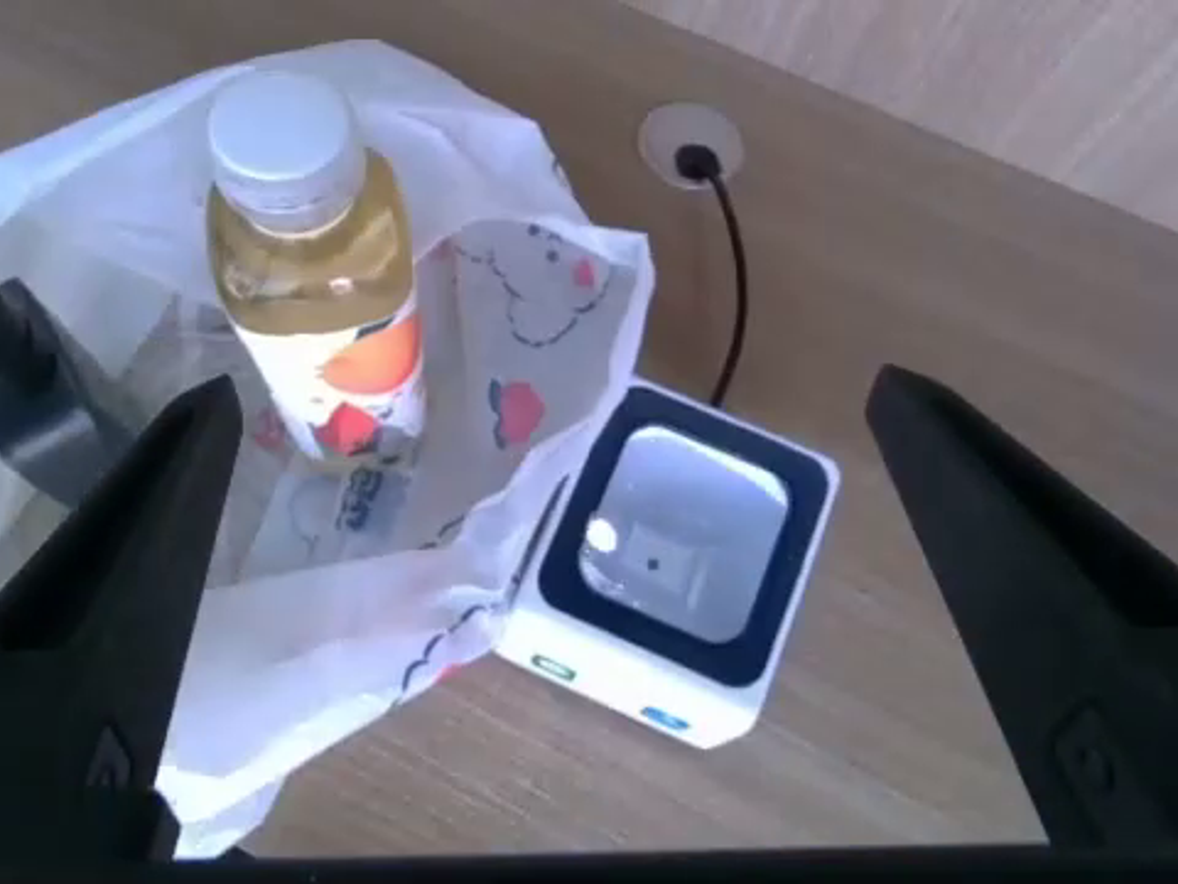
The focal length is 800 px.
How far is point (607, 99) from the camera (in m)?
0.458
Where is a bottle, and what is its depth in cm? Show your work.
Position in the image: (307, 222)
Endpoints: (218, 281), (410, 254)
Apparent span = sqrt((410 - 218)^2 + (281 - 254)^2) = 194 px
Physical span ≈ 5.7 cm
Depth = focal length * physical span / apparent span = 800 * 5.7 / 194 = 23.5 cm
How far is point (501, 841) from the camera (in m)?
0.309
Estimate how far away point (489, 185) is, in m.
0.322
